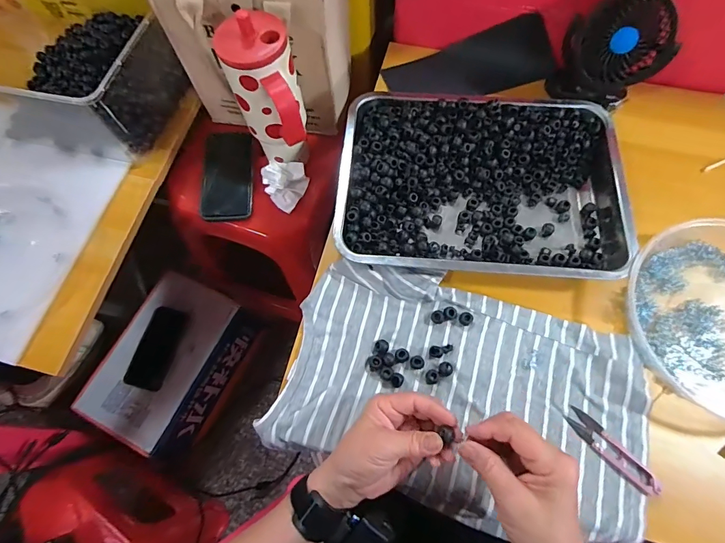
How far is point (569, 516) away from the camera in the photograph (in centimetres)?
29.1

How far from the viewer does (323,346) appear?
1.470 feet

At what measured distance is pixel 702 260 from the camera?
0.463 metres

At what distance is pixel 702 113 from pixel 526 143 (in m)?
0.319

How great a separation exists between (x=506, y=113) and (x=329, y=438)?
45.9cm

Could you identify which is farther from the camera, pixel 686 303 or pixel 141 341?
pixel 141 341

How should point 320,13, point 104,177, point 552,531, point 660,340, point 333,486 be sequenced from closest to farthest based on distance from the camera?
point 552,531
point 333,486
point 660,340
point 320,13
point 104,177

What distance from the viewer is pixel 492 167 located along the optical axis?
504 mm

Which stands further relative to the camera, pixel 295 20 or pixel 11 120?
pixel 11 120

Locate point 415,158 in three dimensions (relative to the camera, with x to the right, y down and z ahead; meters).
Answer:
(0.067, -0.143, 0.493)

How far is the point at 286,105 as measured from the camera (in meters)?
0.460

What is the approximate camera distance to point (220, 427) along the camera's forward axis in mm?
908

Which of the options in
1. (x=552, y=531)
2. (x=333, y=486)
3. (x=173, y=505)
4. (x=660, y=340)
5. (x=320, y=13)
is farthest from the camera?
(x=173, y=505)

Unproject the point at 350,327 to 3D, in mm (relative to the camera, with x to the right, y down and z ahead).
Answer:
(-14, 65, 451)

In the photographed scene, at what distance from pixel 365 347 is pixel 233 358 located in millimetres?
538

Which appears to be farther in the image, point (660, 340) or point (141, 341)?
point (141, 341)

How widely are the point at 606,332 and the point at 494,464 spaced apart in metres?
0.225

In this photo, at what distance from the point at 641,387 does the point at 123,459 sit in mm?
886

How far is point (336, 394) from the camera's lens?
1.400 feet

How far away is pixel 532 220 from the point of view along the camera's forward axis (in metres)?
0.500

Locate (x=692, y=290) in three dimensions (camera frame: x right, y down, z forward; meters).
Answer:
(0.383, 0.022, 0.451)

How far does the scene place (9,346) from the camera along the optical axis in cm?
49.9

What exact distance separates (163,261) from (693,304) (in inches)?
39.22
